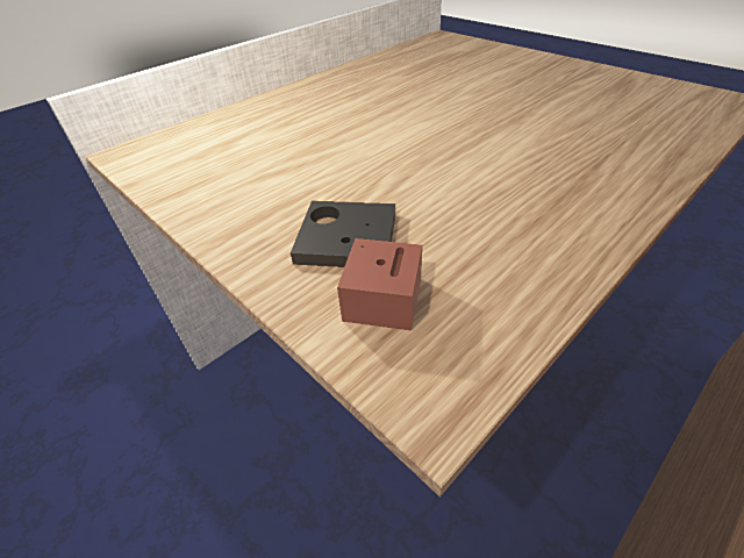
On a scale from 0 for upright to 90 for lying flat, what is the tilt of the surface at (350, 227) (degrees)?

90

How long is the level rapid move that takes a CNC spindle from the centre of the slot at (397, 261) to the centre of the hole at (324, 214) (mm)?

223

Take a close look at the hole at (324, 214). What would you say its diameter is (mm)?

54

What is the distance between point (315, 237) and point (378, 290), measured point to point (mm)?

210

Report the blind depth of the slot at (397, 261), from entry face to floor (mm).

13

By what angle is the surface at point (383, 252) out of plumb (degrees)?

90

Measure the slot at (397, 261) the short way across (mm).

12

